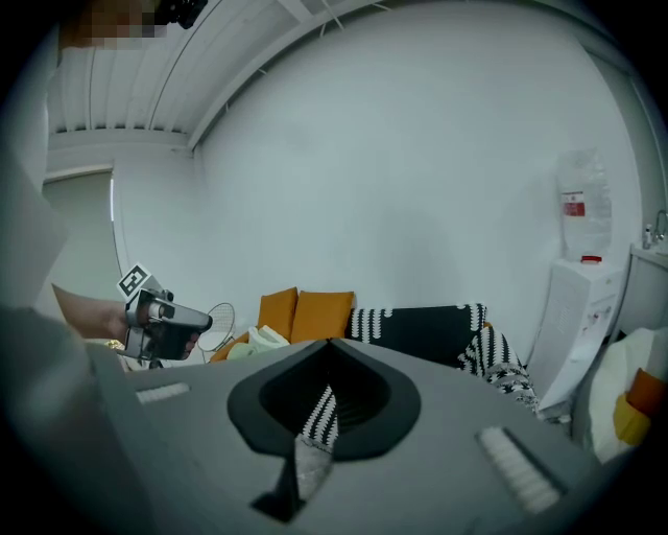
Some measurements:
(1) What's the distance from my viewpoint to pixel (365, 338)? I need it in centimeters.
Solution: It's 95.7 cm away.
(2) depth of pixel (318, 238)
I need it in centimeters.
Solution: That's 107.0 cm.
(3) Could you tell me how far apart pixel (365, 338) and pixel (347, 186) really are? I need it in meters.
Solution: They're about 0.958 m apart.
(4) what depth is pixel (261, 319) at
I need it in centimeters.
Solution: 127.3 cm.
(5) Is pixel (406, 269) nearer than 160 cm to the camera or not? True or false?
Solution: True.
